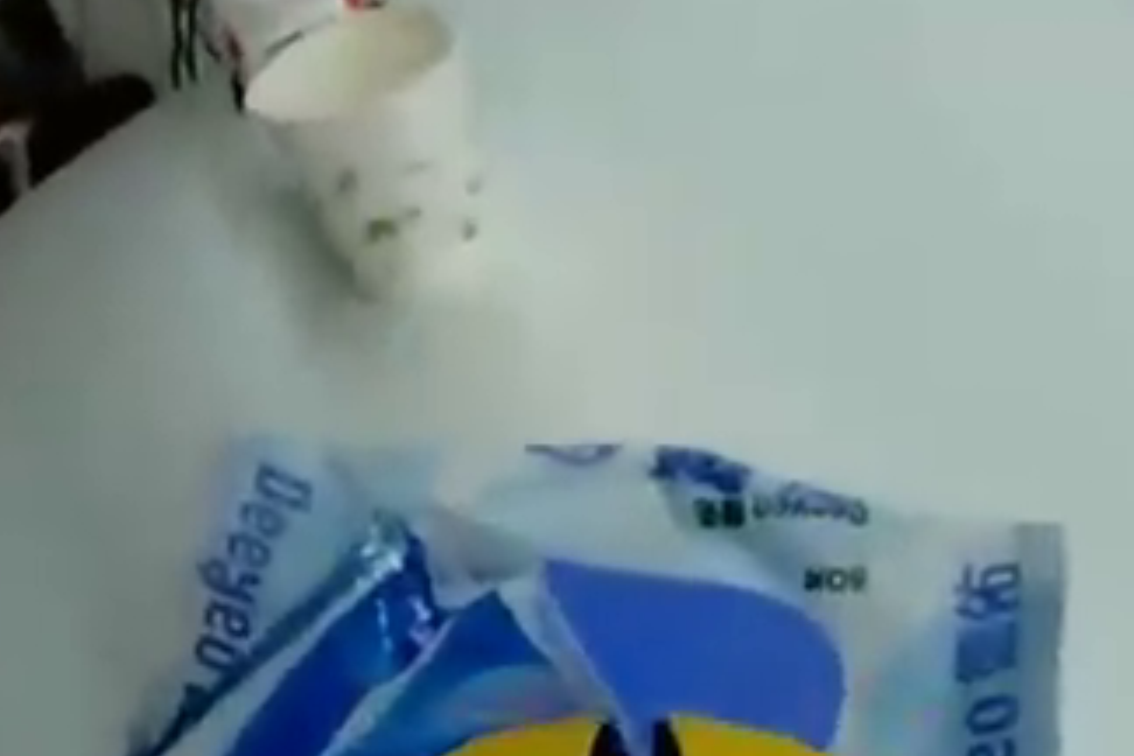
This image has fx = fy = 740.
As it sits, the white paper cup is 8.0 centimeters tall.
